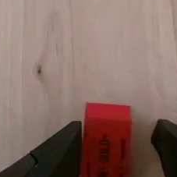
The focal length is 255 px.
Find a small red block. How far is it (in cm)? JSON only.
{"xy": [106, 161], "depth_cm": 8.6}
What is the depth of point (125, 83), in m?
0.099
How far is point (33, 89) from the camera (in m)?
0.104
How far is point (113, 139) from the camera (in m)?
0.087
